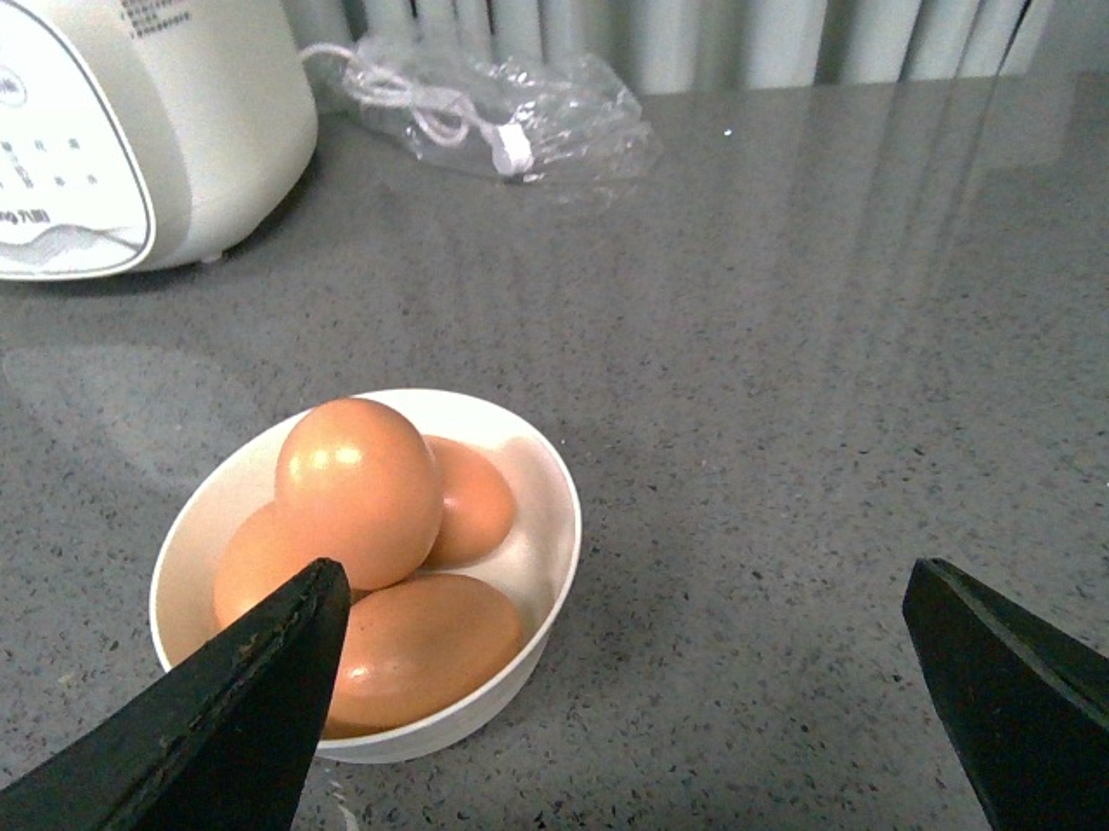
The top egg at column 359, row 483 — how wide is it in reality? 48 mm
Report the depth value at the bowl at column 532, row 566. 219 mm
